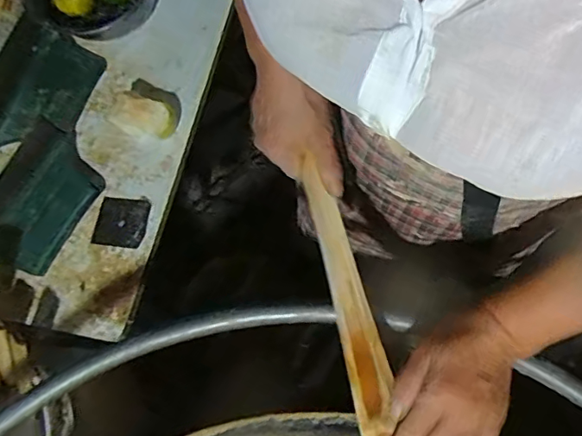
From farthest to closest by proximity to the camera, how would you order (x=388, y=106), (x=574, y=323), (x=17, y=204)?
(x=17, y=204) → (x=574, y=323) → (x=388, y=106)

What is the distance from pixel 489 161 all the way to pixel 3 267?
64.6 centimetres

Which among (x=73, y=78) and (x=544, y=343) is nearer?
(x=544, y=343)

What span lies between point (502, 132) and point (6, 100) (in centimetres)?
69.3

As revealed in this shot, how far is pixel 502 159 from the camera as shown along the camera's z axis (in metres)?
0.226

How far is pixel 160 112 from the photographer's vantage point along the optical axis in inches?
27.15

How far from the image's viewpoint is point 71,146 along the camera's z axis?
0.727 m

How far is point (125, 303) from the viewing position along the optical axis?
0.664 metres

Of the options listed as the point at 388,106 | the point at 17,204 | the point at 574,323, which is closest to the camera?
the point at 388,106

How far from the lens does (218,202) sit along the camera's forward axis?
1346 millimetres

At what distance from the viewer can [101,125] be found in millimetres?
736

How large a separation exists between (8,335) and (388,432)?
1.418ft

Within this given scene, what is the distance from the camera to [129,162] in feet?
2.348

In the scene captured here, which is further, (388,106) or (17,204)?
(17,204)

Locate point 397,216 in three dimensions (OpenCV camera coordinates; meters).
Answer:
(0.116, -0.002, 0.536)

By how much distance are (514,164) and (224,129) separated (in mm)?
1169

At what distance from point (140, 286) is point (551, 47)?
1.909 feet

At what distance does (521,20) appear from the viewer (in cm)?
17.9

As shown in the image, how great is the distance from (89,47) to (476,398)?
658 millimetres

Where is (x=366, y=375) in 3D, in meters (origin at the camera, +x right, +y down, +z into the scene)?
(0.066, 0.130, 0.431)

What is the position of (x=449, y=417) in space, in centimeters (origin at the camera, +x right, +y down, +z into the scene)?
(12.3, 15.1, 38.4)

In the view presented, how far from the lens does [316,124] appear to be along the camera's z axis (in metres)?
0.455
